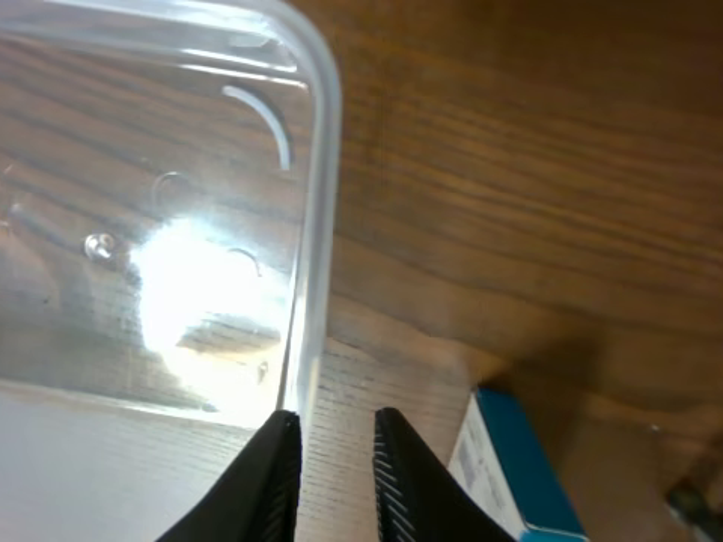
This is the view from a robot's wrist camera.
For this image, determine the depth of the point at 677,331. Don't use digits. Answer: twenty-one centimetres
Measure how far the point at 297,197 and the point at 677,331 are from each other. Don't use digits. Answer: seventeen centimetres
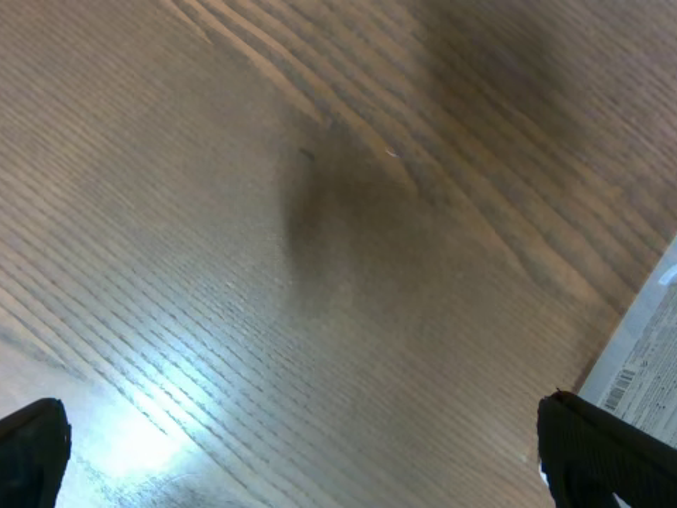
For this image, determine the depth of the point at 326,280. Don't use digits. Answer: twenty-four centimetres
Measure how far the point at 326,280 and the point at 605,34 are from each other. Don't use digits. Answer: twenty-one centimetres
